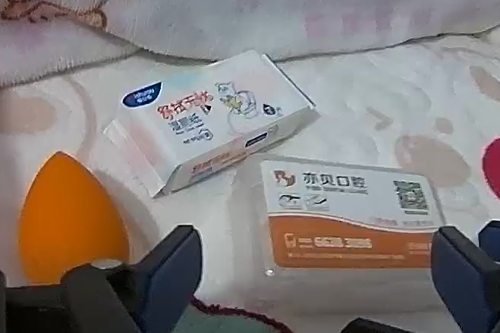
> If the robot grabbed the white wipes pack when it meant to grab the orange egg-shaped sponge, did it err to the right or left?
right
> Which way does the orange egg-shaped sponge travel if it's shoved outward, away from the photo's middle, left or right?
left
